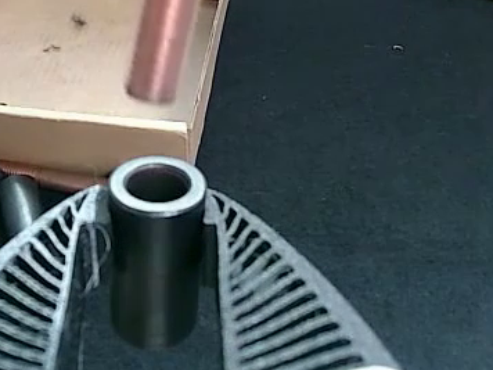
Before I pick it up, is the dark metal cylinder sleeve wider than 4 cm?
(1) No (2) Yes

1

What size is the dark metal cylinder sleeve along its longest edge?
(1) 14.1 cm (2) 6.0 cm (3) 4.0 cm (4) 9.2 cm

3

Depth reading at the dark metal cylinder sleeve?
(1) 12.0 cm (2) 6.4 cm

1

